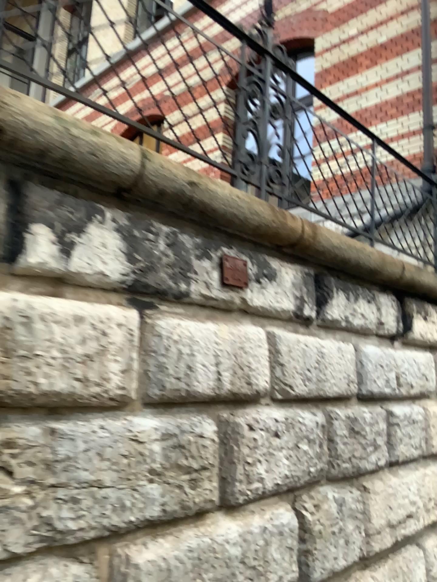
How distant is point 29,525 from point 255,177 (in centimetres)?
204

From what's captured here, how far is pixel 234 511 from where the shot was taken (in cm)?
223

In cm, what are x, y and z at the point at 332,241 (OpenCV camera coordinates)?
(71, -27, 299)

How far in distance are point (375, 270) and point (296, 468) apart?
4.78ft

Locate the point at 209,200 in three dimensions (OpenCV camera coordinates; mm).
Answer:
(-38, -388, 2205)

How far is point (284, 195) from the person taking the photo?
3010 millimetres

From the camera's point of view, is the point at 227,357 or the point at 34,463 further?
the point at 227,357

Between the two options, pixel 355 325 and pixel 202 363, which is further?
pixel 355 325

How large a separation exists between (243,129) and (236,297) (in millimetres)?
1014

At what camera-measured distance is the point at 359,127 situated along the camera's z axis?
12.0ft

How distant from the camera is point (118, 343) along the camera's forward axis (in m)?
1.83

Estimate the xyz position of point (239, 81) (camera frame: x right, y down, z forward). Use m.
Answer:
(0.12, -1.16, 2.74)

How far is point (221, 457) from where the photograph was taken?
2.19m

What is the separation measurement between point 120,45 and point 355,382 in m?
2.38

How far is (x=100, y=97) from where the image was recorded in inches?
81.3

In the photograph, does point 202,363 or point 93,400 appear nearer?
point 93,400

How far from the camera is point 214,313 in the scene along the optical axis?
2.37 m

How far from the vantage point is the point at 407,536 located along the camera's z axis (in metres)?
3.34

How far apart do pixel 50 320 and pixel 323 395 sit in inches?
69.6

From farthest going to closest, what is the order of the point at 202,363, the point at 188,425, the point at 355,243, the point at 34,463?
the point at 355,243 → the point at 202,363 → the point at 188,425 → the point at 34,463

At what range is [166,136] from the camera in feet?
7.61

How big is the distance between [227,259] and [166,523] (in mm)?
1211

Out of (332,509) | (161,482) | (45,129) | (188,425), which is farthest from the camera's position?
(332,509)
